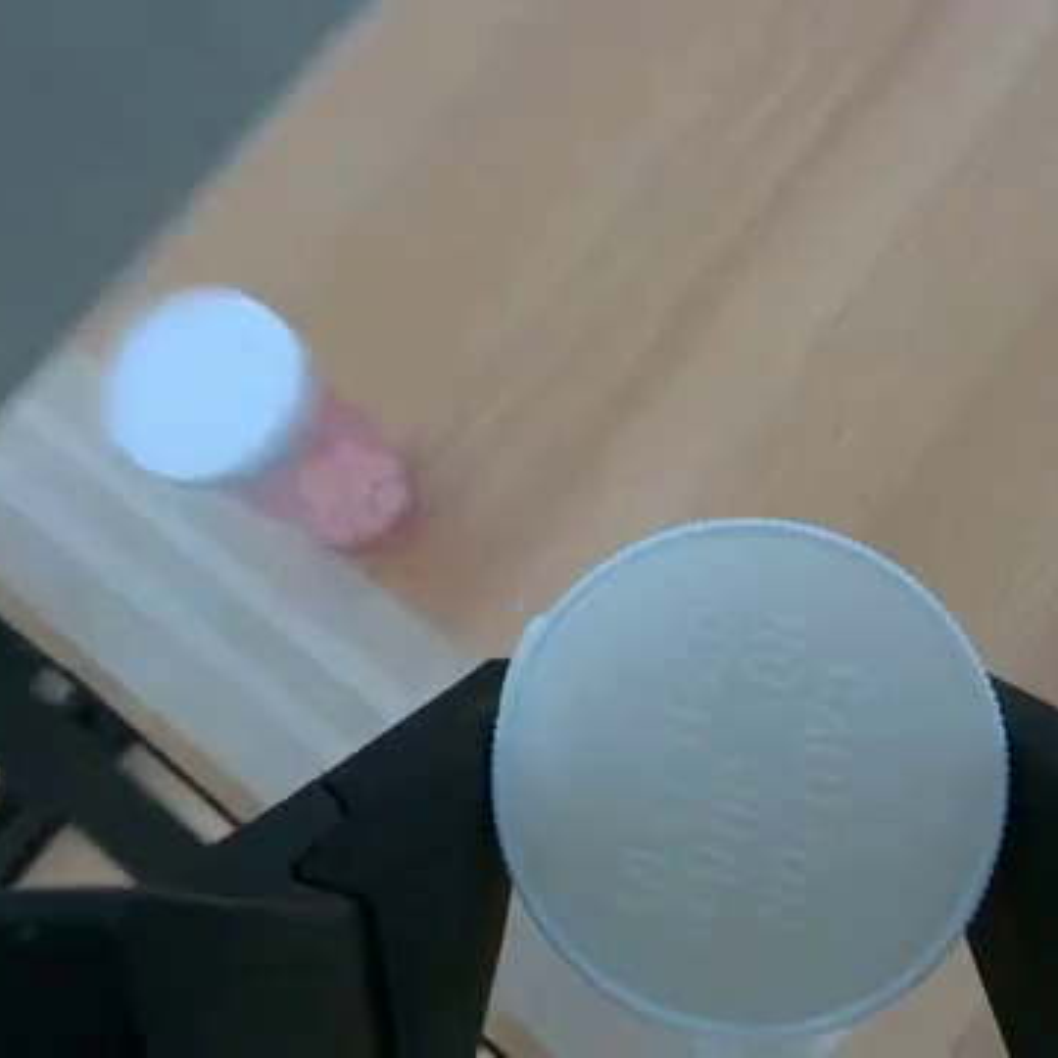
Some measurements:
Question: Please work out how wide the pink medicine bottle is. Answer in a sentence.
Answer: That'd be about 2.2 cm.

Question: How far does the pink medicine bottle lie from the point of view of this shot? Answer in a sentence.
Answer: It's 12.1 cm away.

